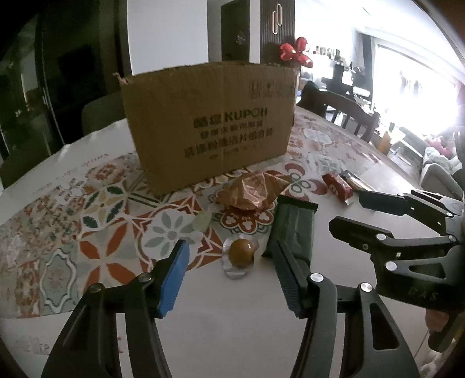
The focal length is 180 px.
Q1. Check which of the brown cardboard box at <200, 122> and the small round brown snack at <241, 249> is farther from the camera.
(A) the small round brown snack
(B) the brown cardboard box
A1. (B) the brown cardboard box

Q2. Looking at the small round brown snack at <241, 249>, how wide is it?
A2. 2.3 centimeters.

